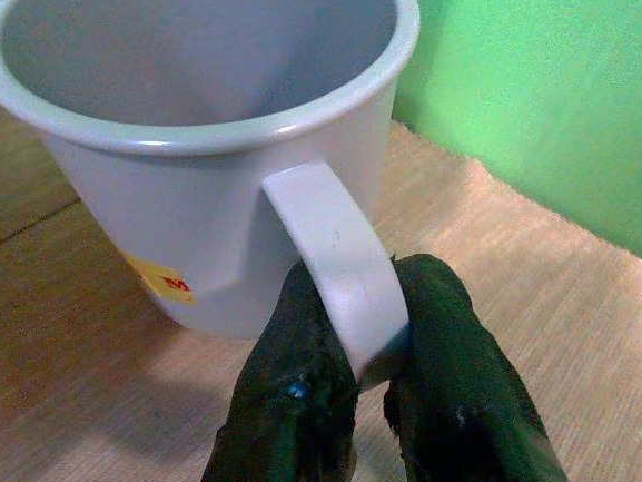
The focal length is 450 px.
Do you have the grey mug in sight?
=> yes
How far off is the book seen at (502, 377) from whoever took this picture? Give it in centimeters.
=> no book visible
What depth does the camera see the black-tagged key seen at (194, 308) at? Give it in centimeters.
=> black-tagged key not found
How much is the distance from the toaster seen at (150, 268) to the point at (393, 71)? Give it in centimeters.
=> toaster not visible
